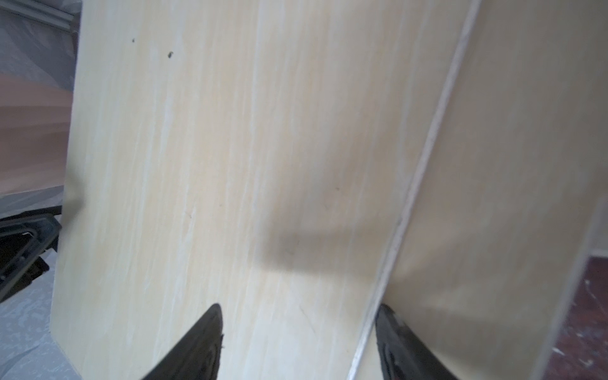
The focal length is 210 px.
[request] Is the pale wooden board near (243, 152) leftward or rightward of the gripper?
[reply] Left
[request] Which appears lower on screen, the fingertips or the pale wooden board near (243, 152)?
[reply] The fingertips
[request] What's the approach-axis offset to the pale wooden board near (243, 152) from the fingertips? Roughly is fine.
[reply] Approximately 6 cm
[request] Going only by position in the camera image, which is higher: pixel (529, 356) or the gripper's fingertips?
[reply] The gripper's fingertips
